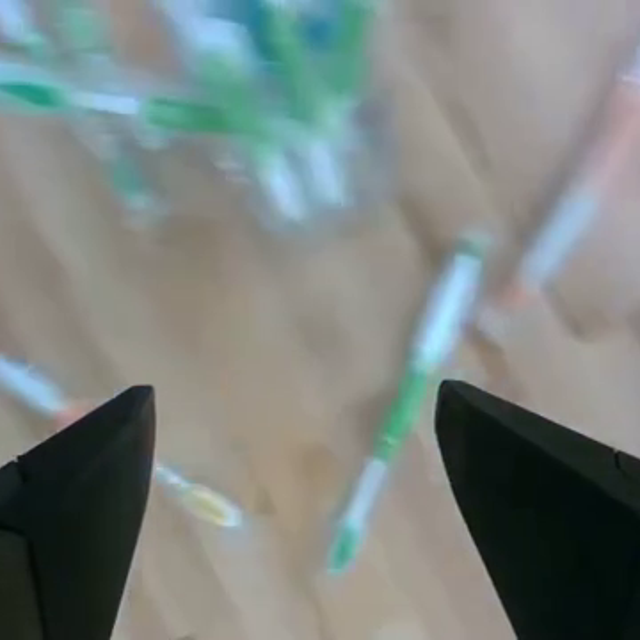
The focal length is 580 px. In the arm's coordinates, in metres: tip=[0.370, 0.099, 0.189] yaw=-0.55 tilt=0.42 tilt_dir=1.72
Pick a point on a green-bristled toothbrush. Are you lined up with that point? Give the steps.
Green-bristled toothbrush: at (447, 312)
Going straight down, the gripper lands at: (378, 338)
Offset right in the picture: about 0.033 m
Offset up in the picture: about 0.013 m
Picture right, in the arm's axes = (cos(yaw), sin(yaw)) = (cos(-0.55), sin(-0.55)) = (0.853, -0.523)
Picture up, in the arm's axes = (-sin(yaw), cos(yaw)) = (0.523, 0.853)
Move = offset right * picture right + offset up * picture up = 0.033 * (0.853, -0.523) + 0.013 * (0.523, 0.853) = (0.035, -0.006) m
Target = tip + move = (0.370, 0.099) + (0.035, -0.006) = (0.405, 0.093) m
Length of the move = sqrt(0.035^2 + (-0.006)^2) = 0.036 m
Lined up (within 0.02 m)? 0.036 >= 0.02, so no
